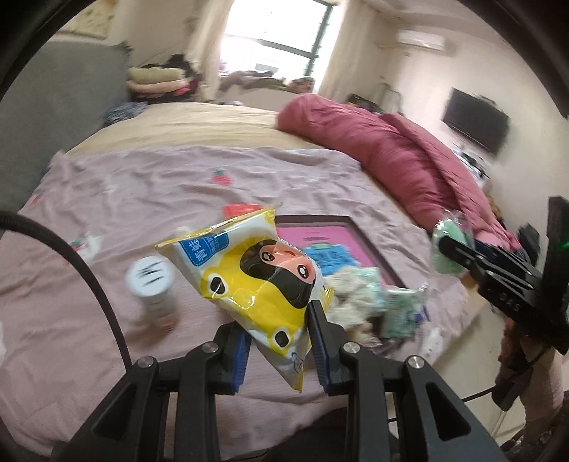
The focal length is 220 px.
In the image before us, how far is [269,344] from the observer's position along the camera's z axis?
0.09m

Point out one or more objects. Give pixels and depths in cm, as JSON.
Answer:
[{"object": "cartoon snack packet", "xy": [256, 274], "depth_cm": 10.5}]

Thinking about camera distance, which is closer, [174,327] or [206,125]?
[174,327]

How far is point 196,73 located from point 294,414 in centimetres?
287.3

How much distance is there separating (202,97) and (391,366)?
2.62m

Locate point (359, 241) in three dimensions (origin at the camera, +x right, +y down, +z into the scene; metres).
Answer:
(0.182, -0.015, 0.489)

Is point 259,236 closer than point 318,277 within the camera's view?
Yes

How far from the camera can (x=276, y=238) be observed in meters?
0.12

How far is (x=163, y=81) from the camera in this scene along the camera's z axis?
1.19 meters

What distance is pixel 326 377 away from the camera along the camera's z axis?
0.07 meters

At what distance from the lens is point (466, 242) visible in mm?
173

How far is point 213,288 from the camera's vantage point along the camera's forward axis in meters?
0.09

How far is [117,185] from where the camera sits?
42.9cm

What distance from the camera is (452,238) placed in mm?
161

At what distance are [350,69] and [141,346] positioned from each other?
12.121ft

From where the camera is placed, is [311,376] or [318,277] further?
[311,376]

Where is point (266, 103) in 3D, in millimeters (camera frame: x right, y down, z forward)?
(-218, -1986, 2520)

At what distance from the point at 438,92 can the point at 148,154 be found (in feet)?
10.13
